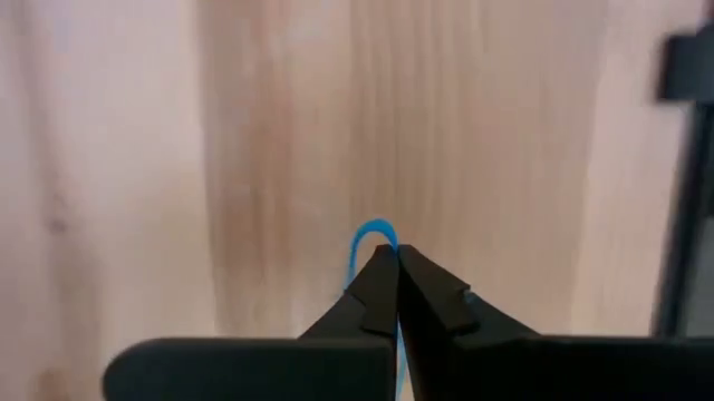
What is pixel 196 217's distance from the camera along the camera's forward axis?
11.6 cm

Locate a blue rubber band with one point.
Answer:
(372,233)

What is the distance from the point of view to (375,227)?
12.8 cm

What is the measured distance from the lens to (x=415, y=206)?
0.426 feet

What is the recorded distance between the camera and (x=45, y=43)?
0.326 feet

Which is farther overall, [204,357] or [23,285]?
[23,285]

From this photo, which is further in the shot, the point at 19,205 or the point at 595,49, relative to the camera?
the point at 595,49

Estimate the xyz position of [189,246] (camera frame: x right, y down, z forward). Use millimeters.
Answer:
(-56, 14, 117)

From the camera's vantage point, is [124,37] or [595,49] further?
[595,49]

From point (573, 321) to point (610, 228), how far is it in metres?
0.04

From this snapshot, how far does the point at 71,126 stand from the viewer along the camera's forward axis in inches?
4.11

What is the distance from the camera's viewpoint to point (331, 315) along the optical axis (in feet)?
0.21

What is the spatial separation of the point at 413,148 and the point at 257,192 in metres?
0.06

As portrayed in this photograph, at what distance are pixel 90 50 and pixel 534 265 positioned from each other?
16.8 centimetres

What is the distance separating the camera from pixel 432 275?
8.3 cm

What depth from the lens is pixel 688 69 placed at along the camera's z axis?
5.25 inches

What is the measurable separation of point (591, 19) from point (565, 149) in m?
0.05

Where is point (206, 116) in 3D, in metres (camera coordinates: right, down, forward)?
(-0.047, -0.027, 0.111)
